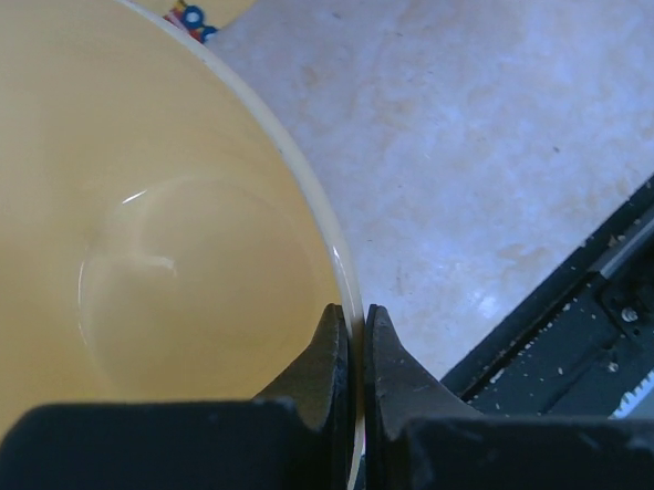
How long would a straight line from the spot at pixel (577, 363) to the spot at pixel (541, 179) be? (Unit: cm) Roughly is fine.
Roughly 18 cm.
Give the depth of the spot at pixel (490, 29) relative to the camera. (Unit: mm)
Roughly 426 mm.
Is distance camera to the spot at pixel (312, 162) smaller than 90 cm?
Yes.
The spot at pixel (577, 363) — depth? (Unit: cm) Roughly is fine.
Roughly 44 cm.
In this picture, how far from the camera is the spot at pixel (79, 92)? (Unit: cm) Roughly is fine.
Roughly 17 cm.
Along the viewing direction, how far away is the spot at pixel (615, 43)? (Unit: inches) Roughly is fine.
Roughly 18 in.
